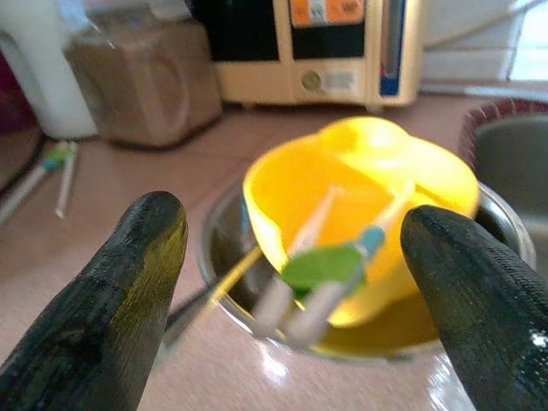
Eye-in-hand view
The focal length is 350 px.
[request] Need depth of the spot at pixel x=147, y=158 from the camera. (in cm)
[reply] ~36 cm
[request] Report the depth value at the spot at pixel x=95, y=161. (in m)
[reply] ~0.36 m
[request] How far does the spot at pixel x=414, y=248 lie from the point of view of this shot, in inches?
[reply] ~4 in
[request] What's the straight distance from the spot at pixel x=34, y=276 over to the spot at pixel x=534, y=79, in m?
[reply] ~0.55 m
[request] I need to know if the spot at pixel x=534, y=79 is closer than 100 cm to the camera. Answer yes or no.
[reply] Yes
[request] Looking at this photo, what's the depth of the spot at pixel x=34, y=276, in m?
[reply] ~0.23 m
